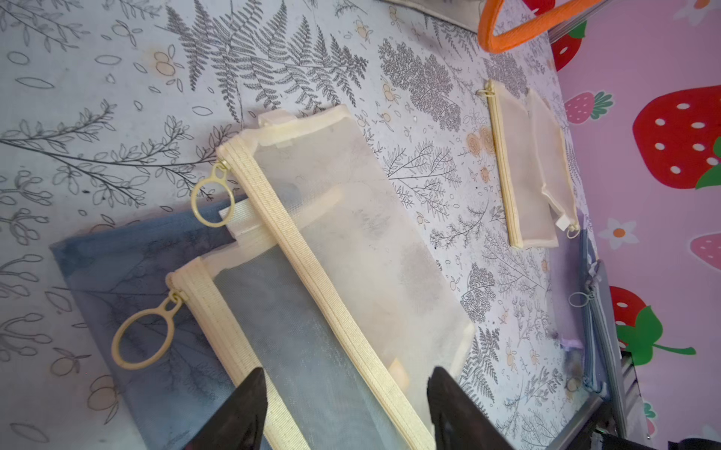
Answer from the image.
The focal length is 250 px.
Q1. What left-right and up-down translation of the end effector aligns it with the orange handle @ (507, 41), leaving depth alone in cm? Use a full sentence.
A1. Before approaching the orange handle @ (507, 41), the arm must first move 15.1 centimeters to the right and 13.4 centimeters up.

Q2. Given the gripper's current pointing direction, how far ahead of the fingertips is the orange handle @ (507, 41) in cm? Use a full sentence.
A2. The fingertips would draw level with the orange handle @ (507, 41) after a forward move of 23.5 centimeters.

